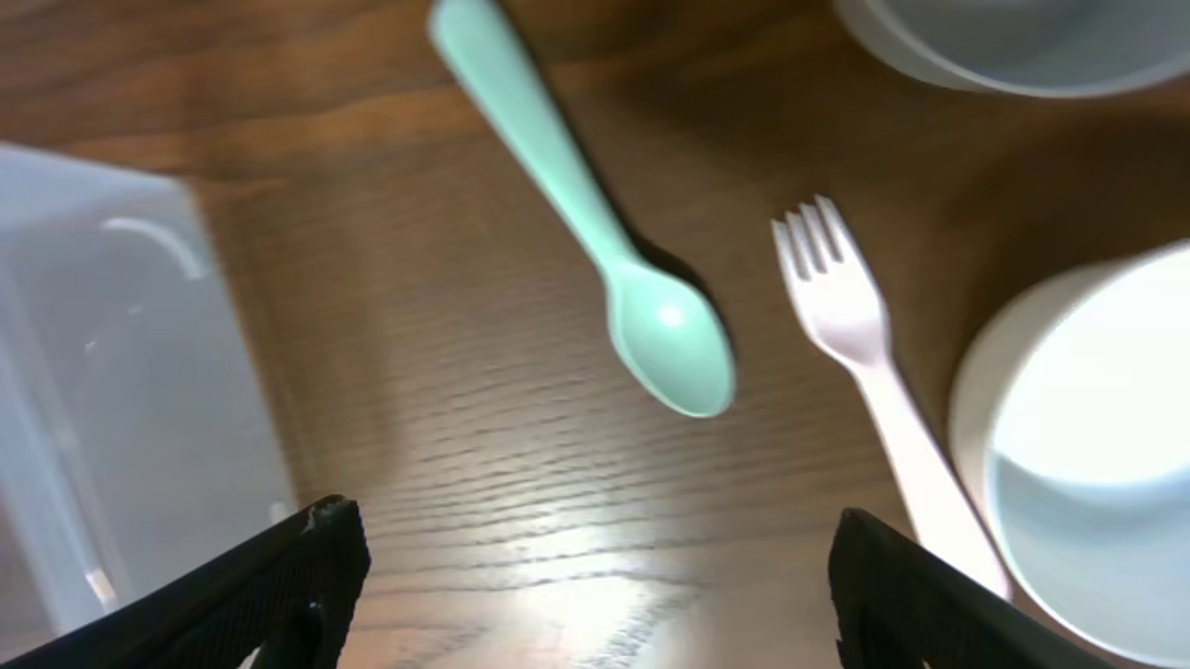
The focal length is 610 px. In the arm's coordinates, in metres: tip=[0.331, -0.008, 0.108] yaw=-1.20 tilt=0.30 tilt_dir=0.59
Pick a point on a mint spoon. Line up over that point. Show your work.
Mint spoon: at (666, 333)
Spot straight below the gripper: (613, 383)
Error right in the image ≈ 0.017 m
Error up in the image ≈ 0.020 m
Image right, in the arm's axes = (cos(yaw), sin(yaw)) = (cos(-1.20), sin(-1.20)) = (0.362, -0.932)
Image up, in the arm's axes = (-sin(yaw), cos(yaw)) = (0.932, 0.362)
Move = error right · image right + error up · image up = 0.017 · (0.362, -0.932) + 0.020 · (0.932, 0.362) = (0.025, -0.009) m
Target = tip + move = (0.331, -0.008) + (0.025, -0.009) = (0.356, -0.017) m
Distance to move = √(0.025² + (-0.009)²) = 0.027 m
Lined up to begin with (within 0.02 m)? 0.027 ≥ 0.02, so no
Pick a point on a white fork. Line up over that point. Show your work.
White fork: at (837, 298)
Spot straight below the gripper: (613, 383)
Error right in the image ≈ 0.074 m
Error up in the image ≈ 0.032 m
Image right, in the arm's axes = (cos(yaw), sin(yaw)) = (cos(-1.20), sin(-1.20)) = (0.362, -0.932)
Image up, in the arm's axes = (-sin(yaw), cos(yaw)) = (0.932, 0.362)
Move = error right · image right + error up · image up = 0.074 · (0.362, -0.932) + 0.032 · (0.932, 0.362) = (0.057, -0.057) m
Target = tip + move = (0.331, -0.008) + (0.057, -0.057) = (0.388, -0.065) m
Distance to move = √(0.057² + (-0.057)²) = 0.081 m
Lined up to begin with (within 0.02 m)? 0.081 ≥ 0.02, so no
